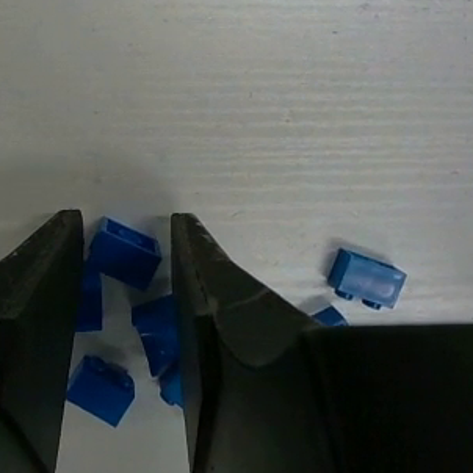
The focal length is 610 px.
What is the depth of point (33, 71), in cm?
15.1
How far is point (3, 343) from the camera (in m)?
0.08
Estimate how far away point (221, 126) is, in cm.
15.4
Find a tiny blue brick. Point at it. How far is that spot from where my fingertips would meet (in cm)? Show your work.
Where the fingertips would meet: at (134, 225), depth ≈ 14.9 cm
Tiny blue brick: at (101, 389), depth ≈ 15.4 cm
Ahead = object depth - fingertip depth = 15.4 - 14.9 = 0.5 cm
Right of the fingertips ≈ -0.9 cm
Down from the fingertips ≈ 4.2 cm
Straight-line distance = √(ahead² + right² + down²) = √(0.5² + (-0.9)² + 4.2²) = 4.3 cm
